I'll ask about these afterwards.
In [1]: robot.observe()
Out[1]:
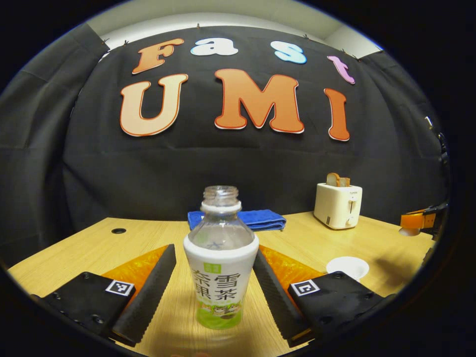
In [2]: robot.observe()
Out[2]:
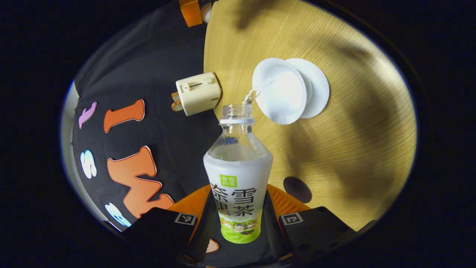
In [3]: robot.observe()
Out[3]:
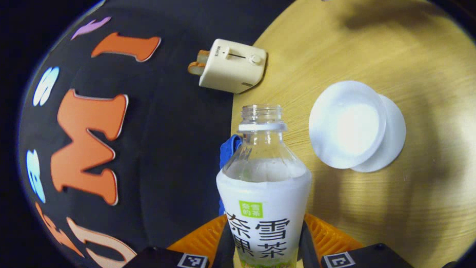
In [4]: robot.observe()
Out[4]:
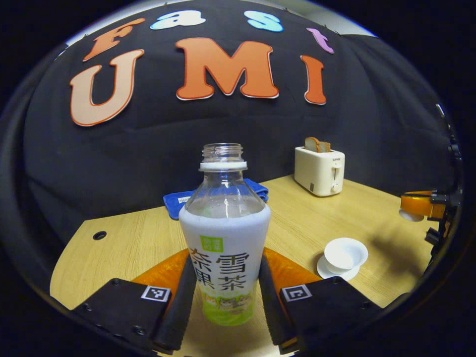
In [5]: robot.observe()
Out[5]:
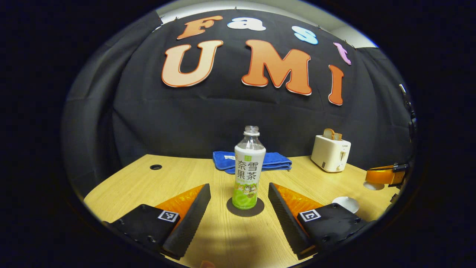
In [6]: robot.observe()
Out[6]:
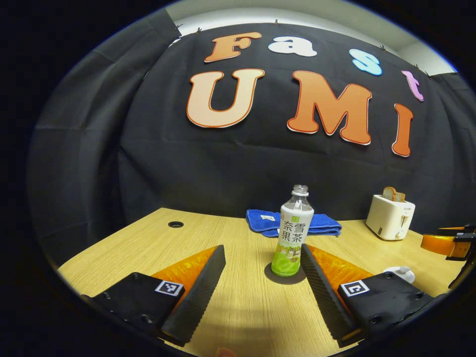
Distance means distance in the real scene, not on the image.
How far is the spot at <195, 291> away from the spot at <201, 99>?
0.602 meters
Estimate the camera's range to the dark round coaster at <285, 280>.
0.210 meters
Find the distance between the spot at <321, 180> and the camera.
0.524 meters
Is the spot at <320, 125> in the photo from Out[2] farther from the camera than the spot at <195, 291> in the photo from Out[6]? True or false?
true
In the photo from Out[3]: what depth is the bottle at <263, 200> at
0.074 meters
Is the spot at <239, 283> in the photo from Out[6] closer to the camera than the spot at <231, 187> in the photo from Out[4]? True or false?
false
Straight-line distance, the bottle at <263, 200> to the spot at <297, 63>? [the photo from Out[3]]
0.312 meters
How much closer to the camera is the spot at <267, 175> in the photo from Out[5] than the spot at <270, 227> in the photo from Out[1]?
0.156 meters
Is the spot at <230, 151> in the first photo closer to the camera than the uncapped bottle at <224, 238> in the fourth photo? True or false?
false
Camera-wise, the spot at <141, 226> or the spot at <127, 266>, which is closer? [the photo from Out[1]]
the spot at <127, 266>
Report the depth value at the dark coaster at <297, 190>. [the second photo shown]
0.244 meters
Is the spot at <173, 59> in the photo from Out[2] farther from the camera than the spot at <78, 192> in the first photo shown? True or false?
true
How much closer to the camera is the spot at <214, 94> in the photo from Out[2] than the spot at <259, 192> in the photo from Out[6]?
0.152 meters
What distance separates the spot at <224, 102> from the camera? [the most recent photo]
0.501 meters
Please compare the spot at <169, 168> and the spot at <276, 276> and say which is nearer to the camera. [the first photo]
the spot at <276, 276>
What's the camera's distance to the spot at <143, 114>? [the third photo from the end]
0.293 meters
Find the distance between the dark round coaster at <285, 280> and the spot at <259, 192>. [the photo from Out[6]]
0.376 meters
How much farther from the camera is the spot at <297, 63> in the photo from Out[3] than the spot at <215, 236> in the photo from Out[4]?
0.213 meters
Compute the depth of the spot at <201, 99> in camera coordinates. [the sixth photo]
0.505 meters
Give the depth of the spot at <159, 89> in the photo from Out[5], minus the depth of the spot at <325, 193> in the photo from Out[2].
0.208 meters
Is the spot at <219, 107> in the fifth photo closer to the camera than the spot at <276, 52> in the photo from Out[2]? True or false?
false
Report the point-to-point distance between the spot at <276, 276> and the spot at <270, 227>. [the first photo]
0.449 meters
